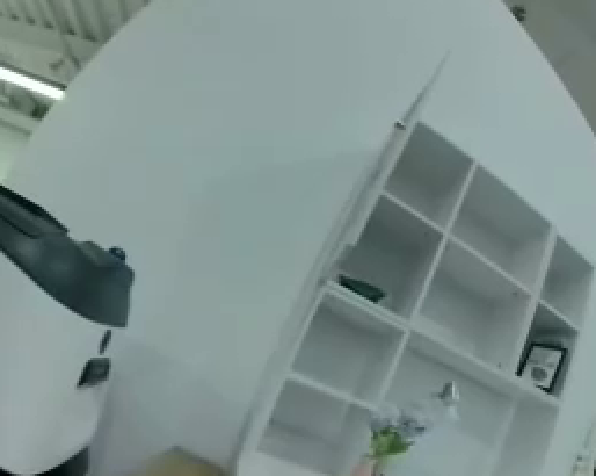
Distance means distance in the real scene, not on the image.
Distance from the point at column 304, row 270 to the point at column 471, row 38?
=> 147.6cm
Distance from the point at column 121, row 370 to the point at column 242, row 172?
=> 73.0cm
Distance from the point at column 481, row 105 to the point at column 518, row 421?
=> 141.0cm
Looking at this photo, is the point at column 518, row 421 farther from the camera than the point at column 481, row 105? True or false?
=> False
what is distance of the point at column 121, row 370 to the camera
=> 101.9cm
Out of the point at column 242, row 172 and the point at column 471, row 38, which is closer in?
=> The point at column 242, row 172
